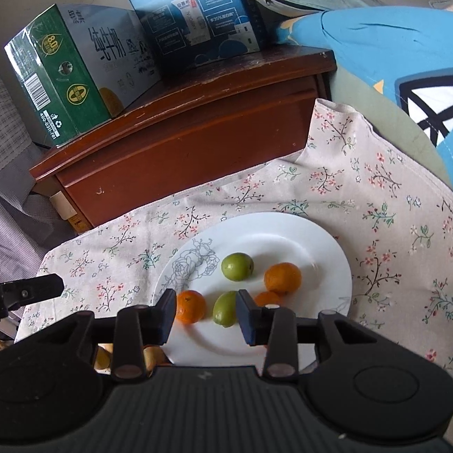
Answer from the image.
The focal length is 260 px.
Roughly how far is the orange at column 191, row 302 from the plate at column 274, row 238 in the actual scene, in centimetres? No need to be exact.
about 12 cm
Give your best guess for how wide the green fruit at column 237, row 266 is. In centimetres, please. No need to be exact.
about 3 cm
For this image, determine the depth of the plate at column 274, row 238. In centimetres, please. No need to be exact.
about 29 cm
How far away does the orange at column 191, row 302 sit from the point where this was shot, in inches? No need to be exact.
about 9 in
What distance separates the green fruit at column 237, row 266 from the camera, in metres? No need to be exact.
about 0.25 m
